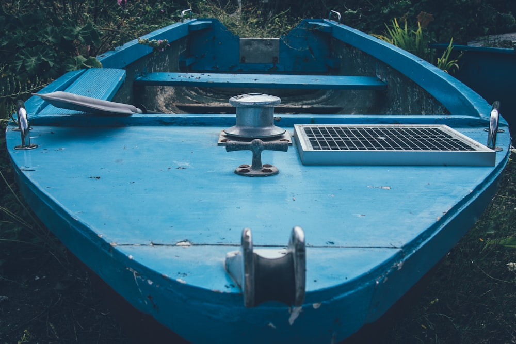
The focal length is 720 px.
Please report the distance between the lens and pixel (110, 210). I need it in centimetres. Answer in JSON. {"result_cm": 155.5}
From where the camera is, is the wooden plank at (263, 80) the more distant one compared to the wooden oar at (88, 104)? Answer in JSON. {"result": true}
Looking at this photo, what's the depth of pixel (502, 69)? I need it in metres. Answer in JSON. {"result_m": 3.351}
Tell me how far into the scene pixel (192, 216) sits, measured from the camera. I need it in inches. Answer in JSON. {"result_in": 60.5}
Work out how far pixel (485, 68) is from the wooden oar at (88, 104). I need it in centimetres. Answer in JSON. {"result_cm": 217.5}
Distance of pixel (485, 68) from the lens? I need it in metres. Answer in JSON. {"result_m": 3.480}
